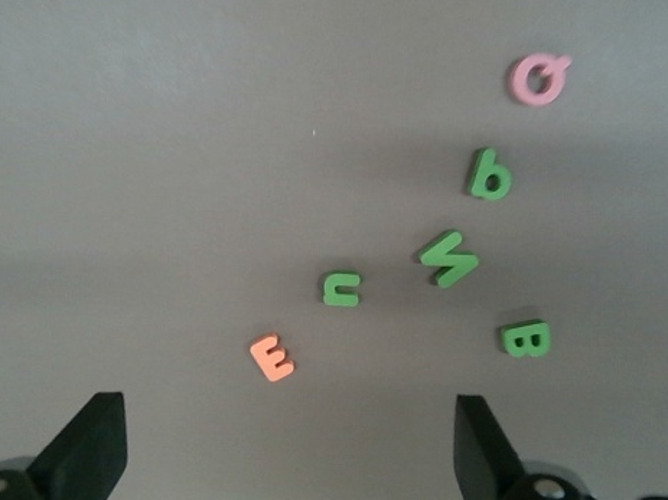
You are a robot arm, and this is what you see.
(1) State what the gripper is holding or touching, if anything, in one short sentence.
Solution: The gripper isn't holding or touching anything.
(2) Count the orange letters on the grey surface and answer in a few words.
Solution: One orange letter.
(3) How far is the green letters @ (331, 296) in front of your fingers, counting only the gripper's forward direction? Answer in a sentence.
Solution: Along where the gripper points, the separation between its tips and the green letters @ (331, 296) is 8.7 inches.
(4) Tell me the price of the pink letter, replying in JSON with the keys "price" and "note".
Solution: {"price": null, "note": "The price can't be told from the photo."}
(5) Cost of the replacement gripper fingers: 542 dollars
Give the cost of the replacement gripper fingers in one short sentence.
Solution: The replacement gripper fingers cost 542 dollars.
